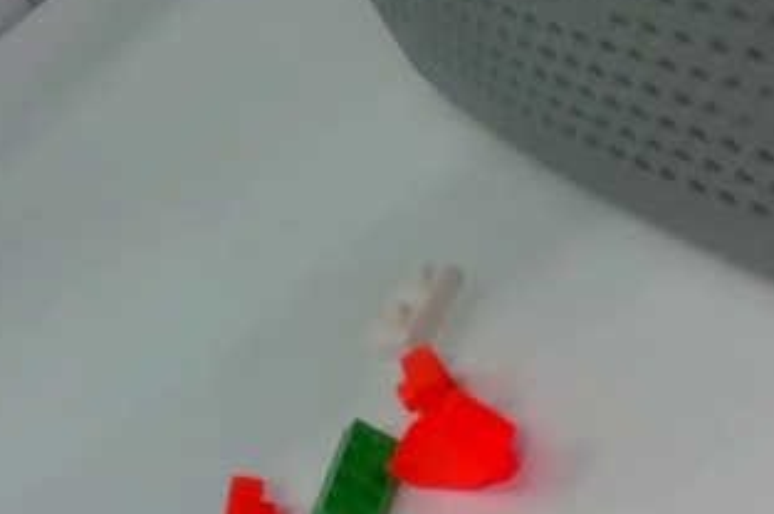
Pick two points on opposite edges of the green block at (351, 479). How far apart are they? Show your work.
Real size: about 1.8 cm
Edge pixels: (329, 471), (391, 495)
Size in the image = sqrt((391 - 329)^2 + (495 - 471)^2) = 66 px
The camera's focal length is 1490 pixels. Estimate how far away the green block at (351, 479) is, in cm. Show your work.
Depth = focal length * real size / size in the image = 1490 * 1.8 / 66 = 40.6 cm
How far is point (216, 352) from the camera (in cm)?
49.9
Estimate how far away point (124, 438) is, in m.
0.495
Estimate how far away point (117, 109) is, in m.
0.667
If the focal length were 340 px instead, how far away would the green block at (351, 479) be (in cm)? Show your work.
Depth = focal length * real size / size in the image = 340 * 1.8 / 66 = 9.3 cm
